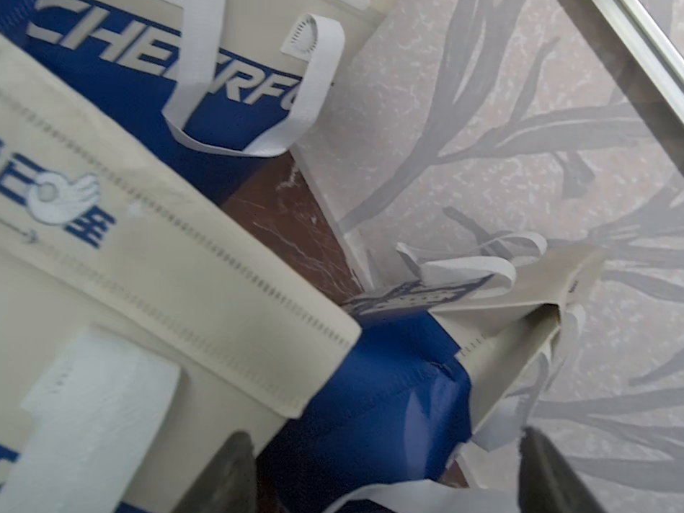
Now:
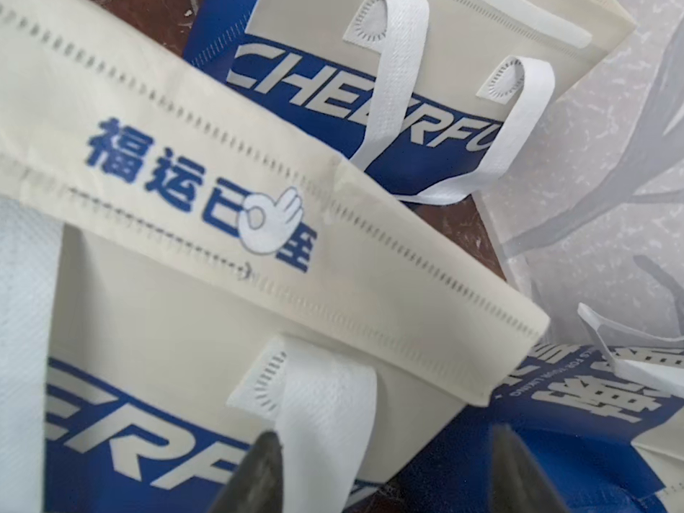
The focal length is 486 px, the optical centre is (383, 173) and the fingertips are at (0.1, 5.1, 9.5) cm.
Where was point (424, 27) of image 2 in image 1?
out of view
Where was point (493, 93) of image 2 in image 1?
[296, 50]
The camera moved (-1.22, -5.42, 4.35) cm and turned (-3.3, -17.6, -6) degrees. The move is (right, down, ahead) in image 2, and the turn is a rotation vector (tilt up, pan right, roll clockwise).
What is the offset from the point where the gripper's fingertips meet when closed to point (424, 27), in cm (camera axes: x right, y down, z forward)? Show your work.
In image 1: out of view, so can't triangulate
Depth by eye ≈ 23.1 cm
Right of the camera ≈ 2.0 cm
Down from the camera ≈ -6.5 cm
Offset = (right, down, depth) - fingertips = (2.0, -6.5, 23.1) - (0.1, 5.1, 9.5) = (1.9, -11.6, 13.6) cm
Between the fingers? no
